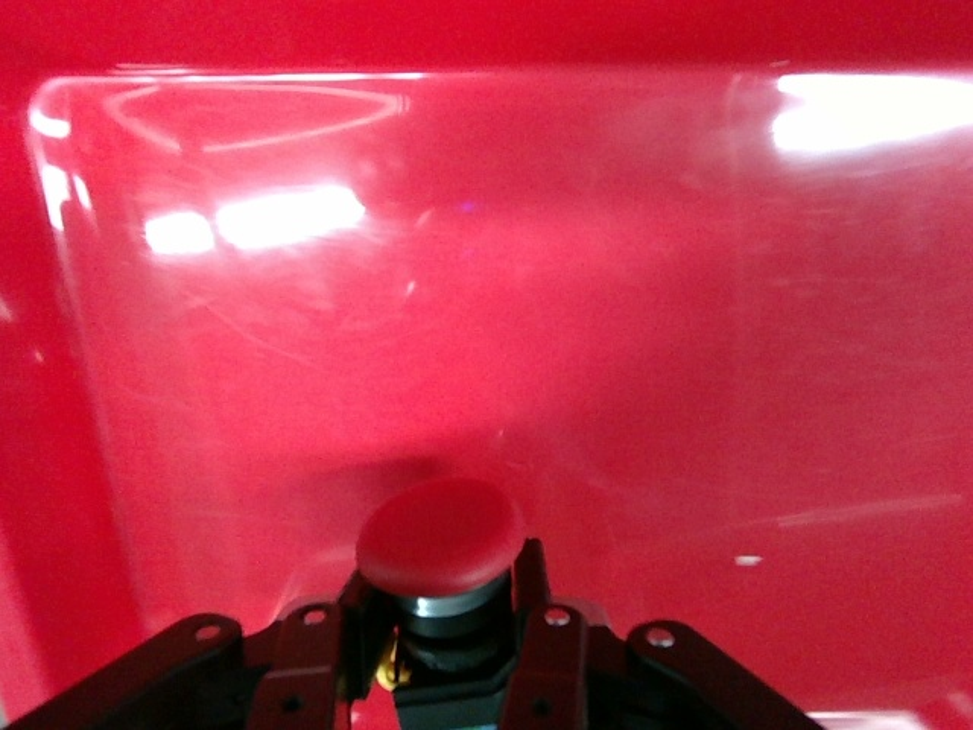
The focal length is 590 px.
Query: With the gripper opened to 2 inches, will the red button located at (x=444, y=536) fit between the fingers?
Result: Yes.
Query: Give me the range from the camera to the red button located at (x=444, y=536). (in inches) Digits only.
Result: 5.1
